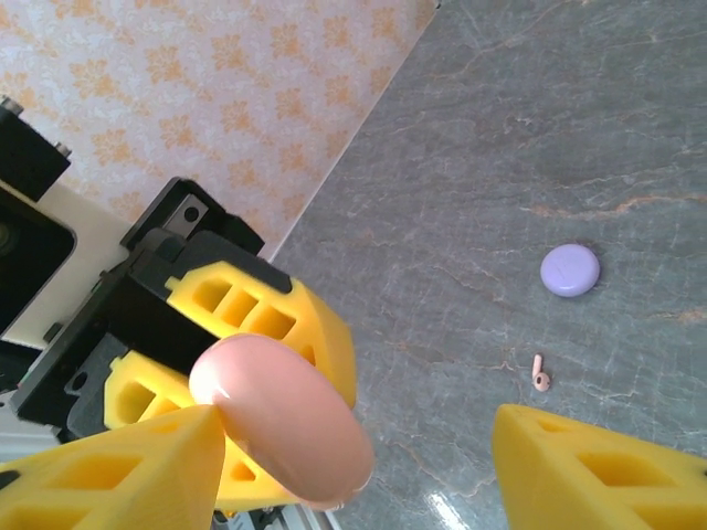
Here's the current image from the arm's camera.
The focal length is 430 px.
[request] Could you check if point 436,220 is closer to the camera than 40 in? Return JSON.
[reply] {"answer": true}
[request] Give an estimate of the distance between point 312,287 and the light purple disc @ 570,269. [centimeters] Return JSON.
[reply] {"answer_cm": 37.2}
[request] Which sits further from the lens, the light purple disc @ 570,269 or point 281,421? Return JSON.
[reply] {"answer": "light purple disc @ 570,269"}
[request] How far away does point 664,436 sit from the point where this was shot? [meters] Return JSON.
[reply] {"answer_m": 0.310}
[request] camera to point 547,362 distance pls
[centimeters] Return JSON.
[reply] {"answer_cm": 38.4}
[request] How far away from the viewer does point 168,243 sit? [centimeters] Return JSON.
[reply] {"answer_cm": 14.0}
